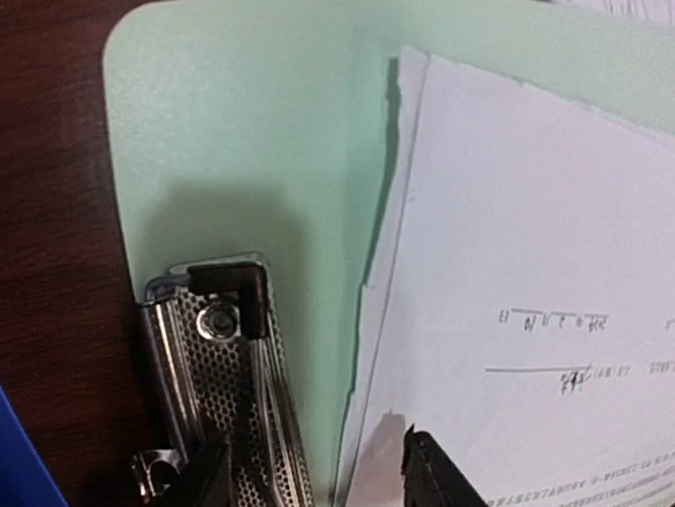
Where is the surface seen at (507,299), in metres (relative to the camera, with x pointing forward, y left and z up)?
(0.119, -0.046, -0.013)

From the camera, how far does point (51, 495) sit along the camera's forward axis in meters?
0.092

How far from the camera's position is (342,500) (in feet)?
0.369

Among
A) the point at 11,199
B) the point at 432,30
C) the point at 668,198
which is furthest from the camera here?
the point at 668,198

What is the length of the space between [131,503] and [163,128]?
94 mm

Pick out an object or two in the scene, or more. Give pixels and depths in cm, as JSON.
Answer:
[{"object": "metal clip", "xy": [229, 394], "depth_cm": 9.5}]

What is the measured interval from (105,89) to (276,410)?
0.081 meters

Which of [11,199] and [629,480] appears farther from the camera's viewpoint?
[629,480]

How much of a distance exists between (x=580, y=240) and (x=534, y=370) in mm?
41

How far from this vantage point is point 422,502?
83mm

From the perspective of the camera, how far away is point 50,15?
0.082 metres

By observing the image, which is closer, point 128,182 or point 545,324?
point 128,182

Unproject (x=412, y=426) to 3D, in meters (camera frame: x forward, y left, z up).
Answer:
(0.115, -0.020, -0.046)

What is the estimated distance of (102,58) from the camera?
0.285 feet

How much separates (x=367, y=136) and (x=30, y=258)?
0.274 feet

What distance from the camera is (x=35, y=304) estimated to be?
0.089 meters

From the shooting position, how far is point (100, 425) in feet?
0.312

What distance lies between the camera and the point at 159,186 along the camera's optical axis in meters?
0.093
